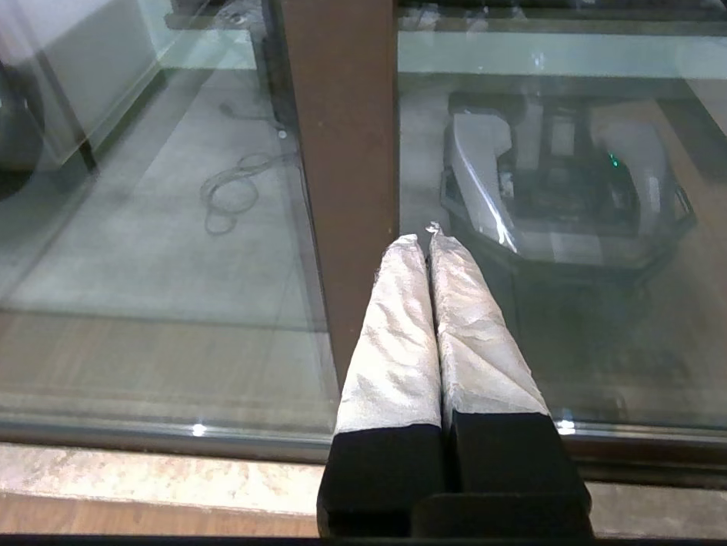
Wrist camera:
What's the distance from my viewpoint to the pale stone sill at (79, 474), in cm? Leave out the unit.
103.7
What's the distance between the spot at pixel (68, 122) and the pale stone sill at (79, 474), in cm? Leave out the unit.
83.0
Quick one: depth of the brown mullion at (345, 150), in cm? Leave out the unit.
44.1
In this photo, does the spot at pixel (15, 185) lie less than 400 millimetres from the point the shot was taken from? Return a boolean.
False
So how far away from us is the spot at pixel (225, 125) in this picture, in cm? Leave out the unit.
49.0
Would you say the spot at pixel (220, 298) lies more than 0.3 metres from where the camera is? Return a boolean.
True
